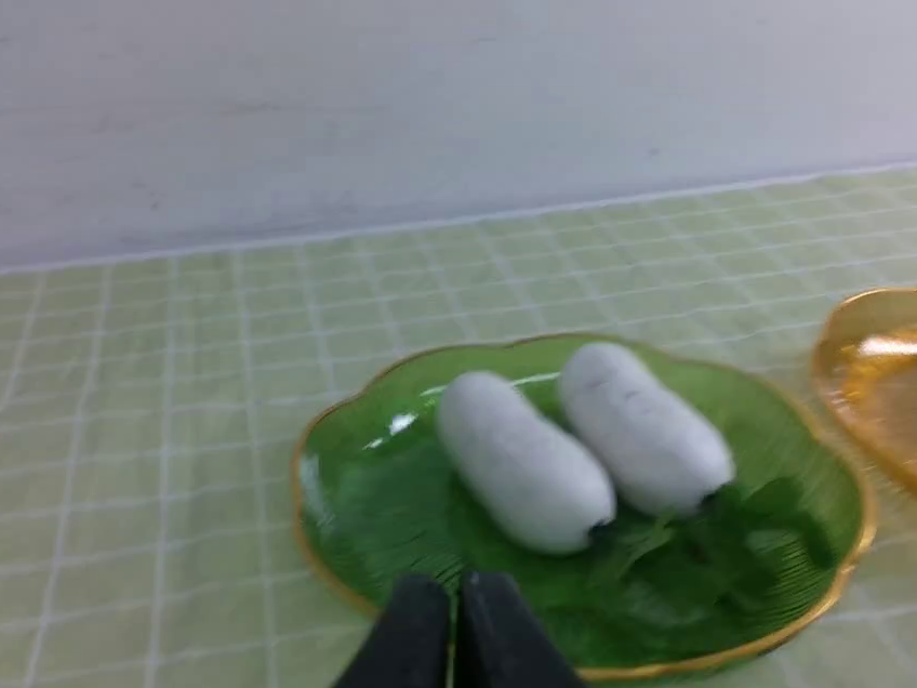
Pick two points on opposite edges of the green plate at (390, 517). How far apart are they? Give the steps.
Physical size: about 23.9 cm
Edge pixels: (305, 431), (849, 572)
Apparent size = sqrt((849 - 305)^2 + (572 - 431)^2) = 562 px
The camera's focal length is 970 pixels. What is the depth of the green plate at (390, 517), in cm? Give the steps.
Depth = focal length * physical size / apparent size = 970 * 23.9 / 562 = 41.3 cm
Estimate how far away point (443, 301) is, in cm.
65.9
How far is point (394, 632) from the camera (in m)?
0.10
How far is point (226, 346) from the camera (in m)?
0.61
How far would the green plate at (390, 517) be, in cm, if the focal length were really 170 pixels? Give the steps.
Depth = focal length * physical size / apparent size = 170 * 23.9 / 562 = 7.2 cm
